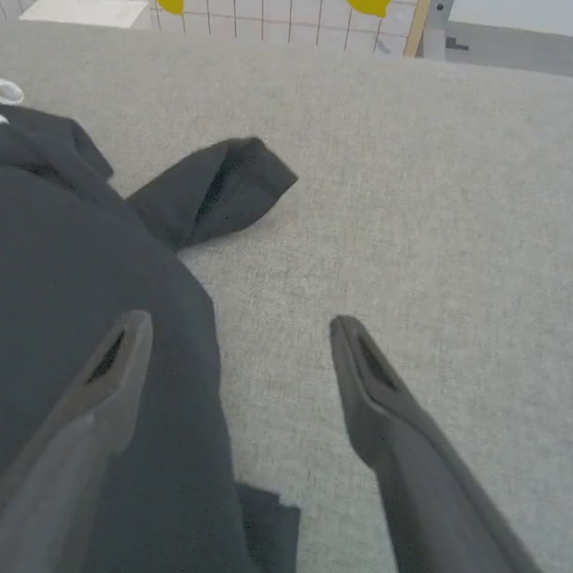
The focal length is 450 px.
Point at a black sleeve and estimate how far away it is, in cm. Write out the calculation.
Pixel: (208, 196)
Opposite edges: (188, 156), (240, 229)
Size in the image = √((240 - 188)² + (229 - 156)²) = 90 px
Physical size ≈ 3.8 cm
Distance from the camera = focal length · physical size / size in the image = 450 · 3.8 / 90 = 19.0 cm
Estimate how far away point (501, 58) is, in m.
0.867
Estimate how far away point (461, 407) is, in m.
0.163
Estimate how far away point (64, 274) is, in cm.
15.9
